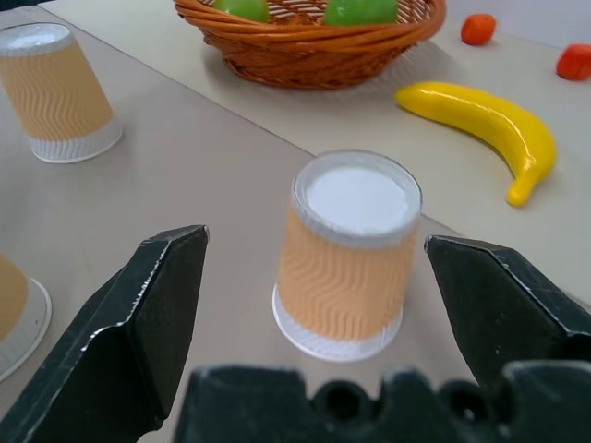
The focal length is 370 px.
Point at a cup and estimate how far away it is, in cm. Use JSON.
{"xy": [354, 216], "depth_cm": 14.0}
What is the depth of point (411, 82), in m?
0.396
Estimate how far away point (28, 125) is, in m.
0.270
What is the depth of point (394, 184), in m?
0.153
